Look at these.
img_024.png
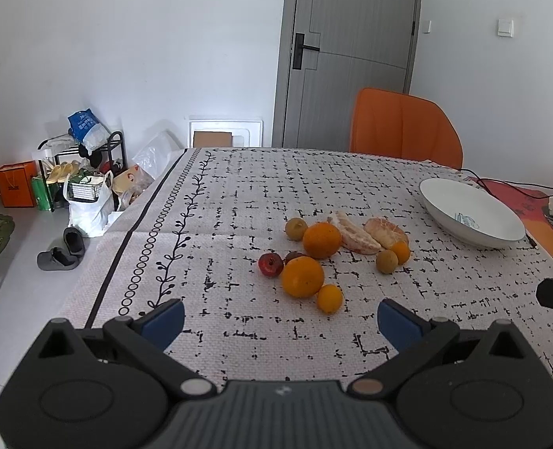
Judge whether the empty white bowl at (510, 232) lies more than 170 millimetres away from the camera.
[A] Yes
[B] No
[A] Yes
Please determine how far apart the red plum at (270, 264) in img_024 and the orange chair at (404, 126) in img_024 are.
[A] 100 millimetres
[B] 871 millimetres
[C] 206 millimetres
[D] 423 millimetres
[B] 871 millimetres
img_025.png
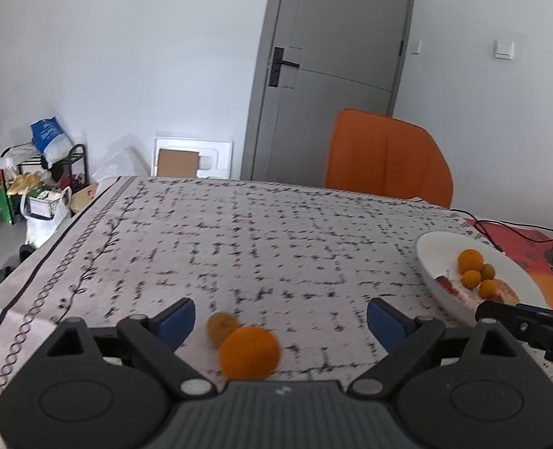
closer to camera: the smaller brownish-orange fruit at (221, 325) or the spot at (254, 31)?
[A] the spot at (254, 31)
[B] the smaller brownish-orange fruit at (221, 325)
[B] the smaller brownish-orange fruit at (221, 325)
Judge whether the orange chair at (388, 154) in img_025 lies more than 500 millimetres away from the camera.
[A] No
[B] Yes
[B] Yes
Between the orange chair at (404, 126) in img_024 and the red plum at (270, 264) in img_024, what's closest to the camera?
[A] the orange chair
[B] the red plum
[B] the red plum
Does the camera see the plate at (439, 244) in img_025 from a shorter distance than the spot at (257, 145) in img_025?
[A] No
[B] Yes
[B] Yes
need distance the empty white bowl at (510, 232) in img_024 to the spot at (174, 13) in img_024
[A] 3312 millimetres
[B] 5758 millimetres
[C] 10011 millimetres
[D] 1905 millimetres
[D] 1905 millimetres
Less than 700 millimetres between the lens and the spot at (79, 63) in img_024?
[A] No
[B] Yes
[A] No
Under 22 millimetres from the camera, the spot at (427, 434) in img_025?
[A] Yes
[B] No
[B] No
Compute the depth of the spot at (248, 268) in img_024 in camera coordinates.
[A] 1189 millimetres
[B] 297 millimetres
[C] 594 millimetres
[B] 297 millimetres
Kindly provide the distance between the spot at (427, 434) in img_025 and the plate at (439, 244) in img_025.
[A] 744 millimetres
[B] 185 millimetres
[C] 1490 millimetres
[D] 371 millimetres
[D] 371 millimetres
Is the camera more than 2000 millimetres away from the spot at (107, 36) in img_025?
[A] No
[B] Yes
[A] No
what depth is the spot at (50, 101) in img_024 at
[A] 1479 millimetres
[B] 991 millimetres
[A] 1479 millimetres
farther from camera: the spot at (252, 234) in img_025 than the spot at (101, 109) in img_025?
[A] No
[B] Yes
[A] No
